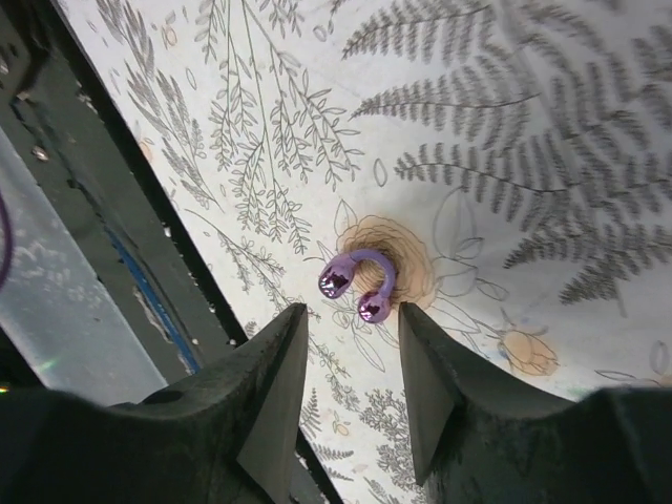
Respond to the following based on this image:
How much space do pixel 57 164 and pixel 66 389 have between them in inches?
16.43

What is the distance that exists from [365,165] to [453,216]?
0.111 feet

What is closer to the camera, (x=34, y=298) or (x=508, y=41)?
(x=508, y=41)

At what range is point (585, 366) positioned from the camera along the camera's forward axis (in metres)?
0.137

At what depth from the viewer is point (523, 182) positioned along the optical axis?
12.2 cm

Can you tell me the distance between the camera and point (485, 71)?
11.6 centimetres

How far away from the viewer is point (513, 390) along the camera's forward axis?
7.5 cm

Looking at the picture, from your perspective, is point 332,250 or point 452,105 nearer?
point 452,105

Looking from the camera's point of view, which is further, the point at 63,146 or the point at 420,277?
the point at 63,146

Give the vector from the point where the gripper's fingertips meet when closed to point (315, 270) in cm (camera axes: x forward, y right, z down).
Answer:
(4.3, -1.4, -1.2)

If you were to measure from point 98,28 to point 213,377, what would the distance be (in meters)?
0.187

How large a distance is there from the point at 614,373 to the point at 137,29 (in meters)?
0.216

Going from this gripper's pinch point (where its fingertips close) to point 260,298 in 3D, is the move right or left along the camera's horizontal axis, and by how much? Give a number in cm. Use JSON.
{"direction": "left", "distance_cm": 4.3}

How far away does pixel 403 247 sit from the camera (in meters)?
0.158

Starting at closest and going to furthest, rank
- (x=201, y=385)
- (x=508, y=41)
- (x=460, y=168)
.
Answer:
1. (x=201, y=385)
2. (x=508, y=41)
3. (x=460, y=168)

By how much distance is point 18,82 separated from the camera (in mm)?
252

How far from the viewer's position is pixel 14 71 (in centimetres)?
24.9

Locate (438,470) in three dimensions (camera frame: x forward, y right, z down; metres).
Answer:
(0.082, 0.019, 0.040)

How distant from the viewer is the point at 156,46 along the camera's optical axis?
186 millimetres

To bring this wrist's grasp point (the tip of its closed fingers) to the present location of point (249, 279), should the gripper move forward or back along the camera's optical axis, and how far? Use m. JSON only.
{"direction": "forward", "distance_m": 0.076}

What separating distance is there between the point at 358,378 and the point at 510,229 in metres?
0.110

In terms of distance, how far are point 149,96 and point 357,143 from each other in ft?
0.359

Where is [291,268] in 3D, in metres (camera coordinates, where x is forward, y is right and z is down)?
(0.201, -0.019, 0.007)

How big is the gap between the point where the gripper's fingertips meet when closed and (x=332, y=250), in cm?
3.8

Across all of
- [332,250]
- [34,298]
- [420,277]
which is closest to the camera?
[420,277]

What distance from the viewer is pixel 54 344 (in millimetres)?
513

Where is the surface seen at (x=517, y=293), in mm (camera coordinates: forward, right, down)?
(140, 57, 13)
